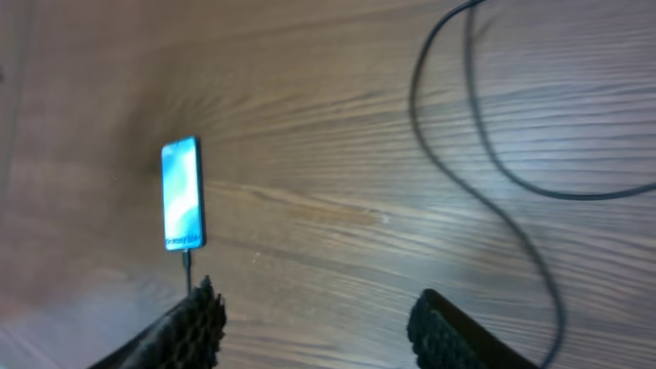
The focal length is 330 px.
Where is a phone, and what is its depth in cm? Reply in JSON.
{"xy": [180, 152], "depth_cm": 48.4}
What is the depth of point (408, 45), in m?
0.356
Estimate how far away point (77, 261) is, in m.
0.595
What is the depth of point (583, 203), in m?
0.278
